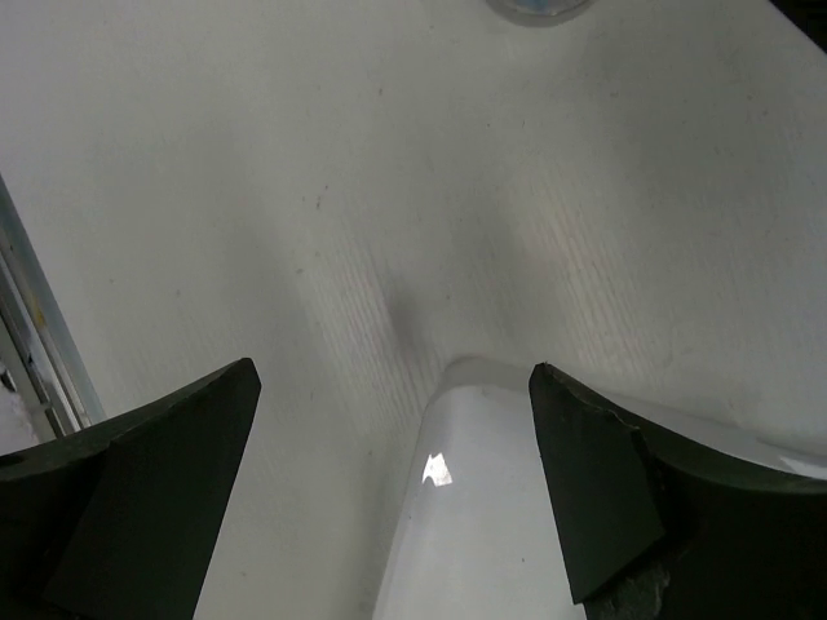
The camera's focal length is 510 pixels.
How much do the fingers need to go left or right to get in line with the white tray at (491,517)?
4 centimetres to the right
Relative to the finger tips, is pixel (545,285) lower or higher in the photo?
higher
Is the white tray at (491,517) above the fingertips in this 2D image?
no
